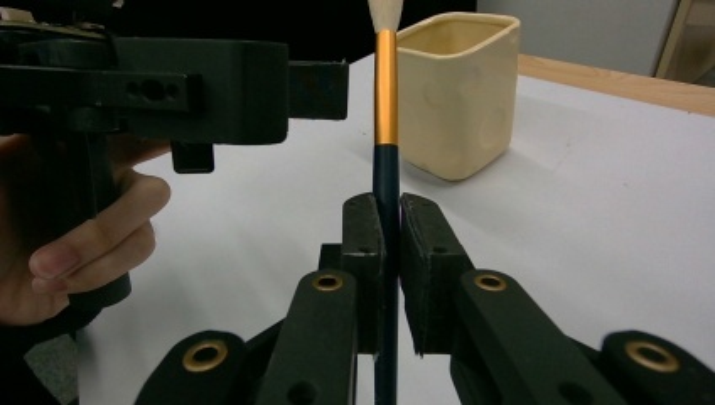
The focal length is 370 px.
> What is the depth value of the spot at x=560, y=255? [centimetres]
23.1 cm
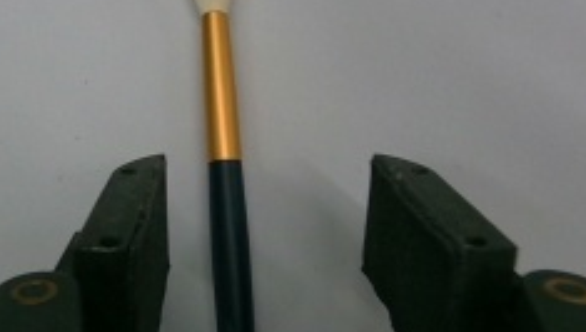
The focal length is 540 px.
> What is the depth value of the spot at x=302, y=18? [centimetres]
12.9 cm
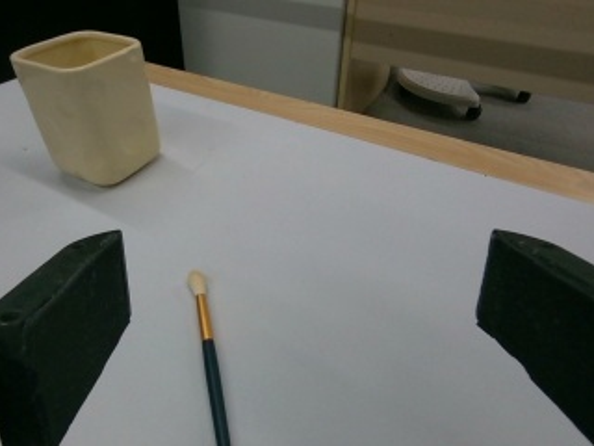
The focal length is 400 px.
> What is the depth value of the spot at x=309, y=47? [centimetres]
143.5 cm
